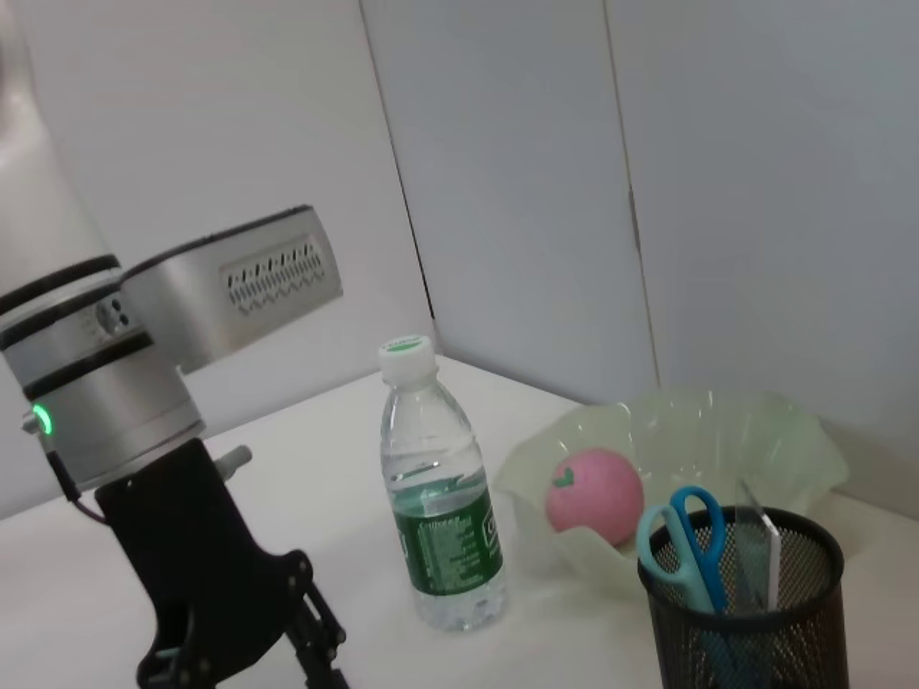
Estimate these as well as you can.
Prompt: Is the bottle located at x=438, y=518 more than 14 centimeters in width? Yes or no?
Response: no

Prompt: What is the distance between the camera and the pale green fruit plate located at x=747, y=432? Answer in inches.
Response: I'd say 23.9 inches.

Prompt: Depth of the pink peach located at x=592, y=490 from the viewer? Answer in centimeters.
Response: Maybe 55.4 centimeters.

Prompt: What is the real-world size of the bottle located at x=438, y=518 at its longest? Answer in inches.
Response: I'd say 7.1 inches.

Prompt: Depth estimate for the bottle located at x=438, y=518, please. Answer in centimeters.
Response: Depth: 49.9 centimeters.

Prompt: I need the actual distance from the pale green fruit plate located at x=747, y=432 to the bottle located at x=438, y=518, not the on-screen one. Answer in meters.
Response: That's roughly 0.240 meters.

